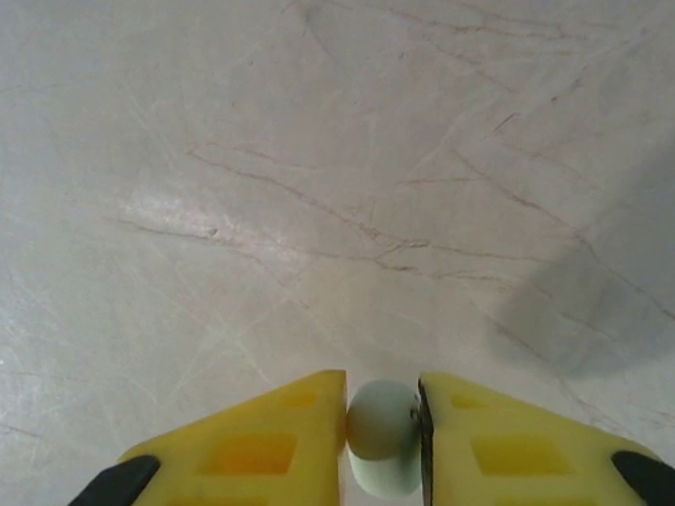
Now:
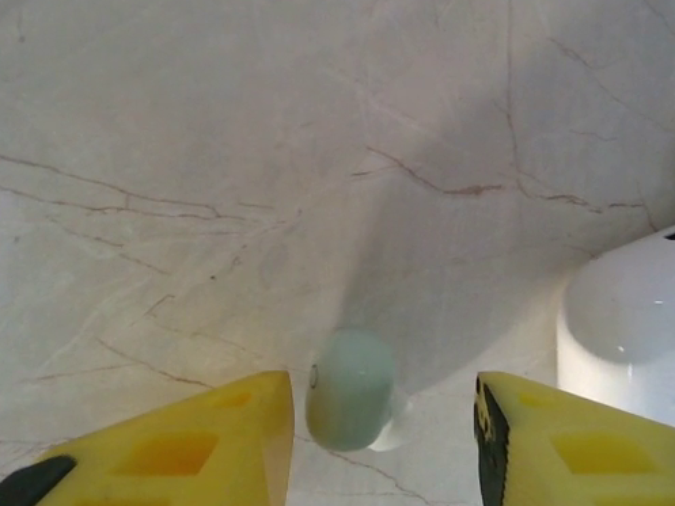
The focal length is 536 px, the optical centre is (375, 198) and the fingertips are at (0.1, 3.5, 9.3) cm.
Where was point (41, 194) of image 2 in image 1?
[421, 15]
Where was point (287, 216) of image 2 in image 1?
[630, 36]
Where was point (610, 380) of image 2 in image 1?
out of view
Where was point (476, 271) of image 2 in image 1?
out of view
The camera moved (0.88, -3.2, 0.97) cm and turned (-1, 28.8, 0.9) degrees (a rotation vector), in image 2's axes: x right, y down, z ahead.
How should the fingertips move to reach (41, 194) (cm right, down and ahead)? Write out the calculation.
Match in image 1: (421, 15)
Lens distortion: small
With the camera's turn undone = (421, 15) rotated by (1, -28.8, -0.9) degrees = (133, -11)
Parallax in y = -11 - 194 = -205 px
Pixels from centre = -11 - 198 = -209 px
Depth = (focal length × move down - pixels from centre × move ahead) / parallax = (536 × (-3.2) - (-209) × 0.97) / (-205) = (-1715.2 - (-202.73)) / (-205) = -1512.47 / (-205) = 7.4 cm
Right of the camera = (x - centre x) × depth / focal length = (41 - 375) × 7.4 / 536 = -4.6 cm
Down from the camera = (y - centre y) × depth / focal length = (194 - 198) × 7.4 / 536 = -0.1 cm
Offset = (right, down, depth) - fingertips = (-4.6, -0.1, 7.4) - (0.1, 3.5, 9.3) = (-4.7, -3.6, -1.9) cm
Is that point where the fingertips would close? no
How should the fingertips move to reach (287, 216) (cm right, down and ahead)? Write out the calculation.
Match in image 1: (630, 36)
Lens distortion: small
With the camera's turn undone = (630, 36) rotated by (1, -28.8, -0.9) degrees = (342, 40)
Parallax in y = 40 - 216 = -176 px
Pixels from centre = 40 - 198 = -158 px
Depth = (focal length × move down - pixels from centre × move ahead) / parallax = (536 × (-3.2) - (-158) × 0.97) / (-176) = (-1715.2 - (-153.26)) / (-176) = -1561.94 / (-176) = 8.9 cm
Right of the camera = (x - centre x) × depth / focal length = (287 - 375) × 8.9 / 536 = -1.5 cm
Down from the camera = (y - centre y) × depth / focal length = (216 - 198) × 8.9 / 536 = 0.3 cm
Offset = (right, down, depth) - fingertips = (-1.5, 0.3, 8.9) - (0.1, 3.5, 9.3) = (-1.6, -3.2, -0.4) cm
Is that point where the fingertips would close? no
